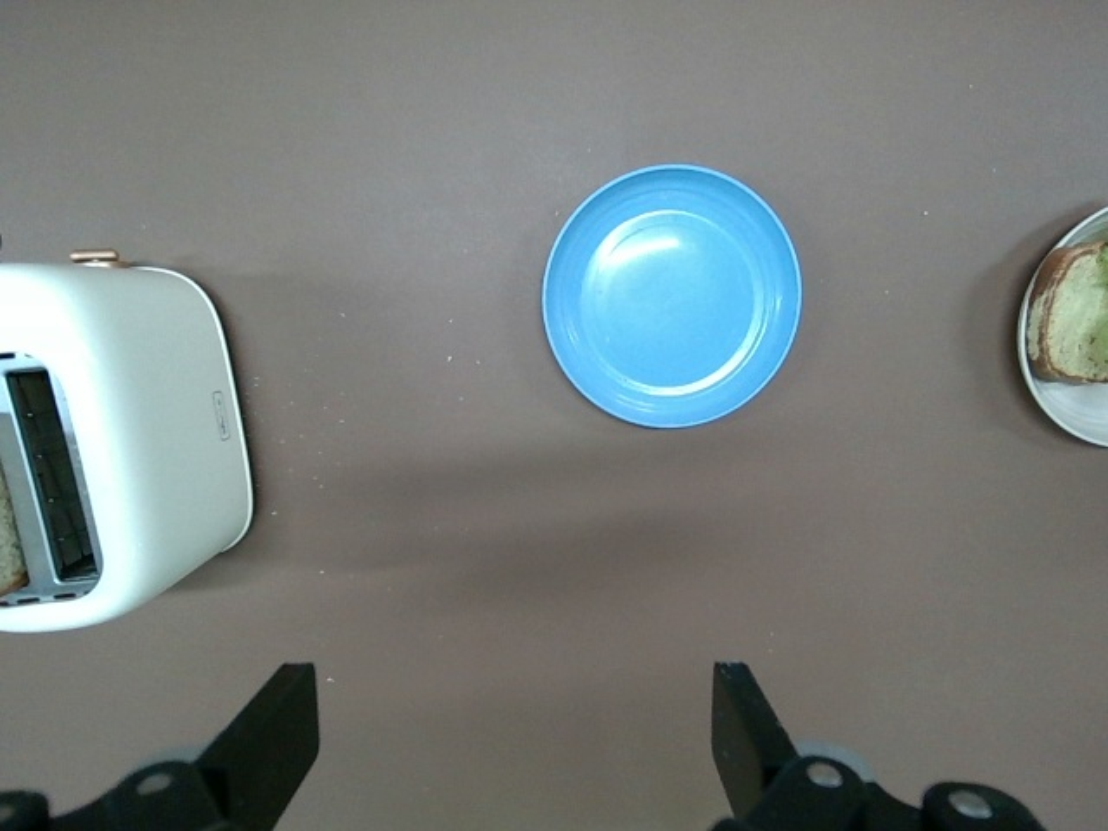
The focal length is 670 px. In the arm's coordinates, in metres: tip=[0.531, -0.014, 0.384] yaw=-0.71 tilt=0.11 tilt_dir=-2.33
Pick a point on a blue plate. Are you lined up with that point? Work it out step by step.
Blue plate: pixel (670, 286)
Spot straight below the gripper: (548, 403)
Offset right in the picture ≈ 0.098 m
Offset up in the picture ≈ 0.091 m
Picture right, in the arm's axes = (cos(yaw), sin(yaw)) = (cos(-0.71), sin(-0.71)) = (0.758, -0.652)
Picture up, in the arm's axes = (-sin(yaw), cos(yaw)) = (0.652, 0.758)
Move = offset right · picture right + offset up · picture up = 0.098 · (0.758, -0.652) + 0.091 · (0.652, 0.758) = (0.134, 0.005) m
New position = tip + move = (0.531, -0.014) + (0.134, 0.005) = (0.665, -0.009) m
Distance to move = √(0.134² + 0.005²) = 0.134 m
Lined up (within 0.02 m)? 0.134 ≥ 0.02, so no
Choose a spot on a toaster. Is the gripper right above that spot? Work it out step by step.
Toaster: pixel (125, 466)
Spot straight below the gripper: (548, 403)
Offset right in the picture ≈ -0.248 m
Offset up in the picture ≈ -0.005 m
Picture right, in the arm's axes = (cos(yaw), sin(yaw)) = (cos(-0.71), sin(-0.71)) = (0.758, -0.652)
Picture up, in the arm's axes = (-sin(yaw), cos(yaw)) = (0.652, 0.758)
Move = offset right · picture right + offset up · picture up = -0.248 · (0.758, -0.652) + (-0.005) · (0.652, 0.758) = (-0.191, 0.158) m
New position = tip + move = (0.531, -0.014) + (-0.191, 0.158) = (0.340, 0.144) m
Distance to move = √((-0.191)² + 0.158²) = 0.248 m
Lined up (within 0.02 m)? 0.248 ≥ 0.02, so no
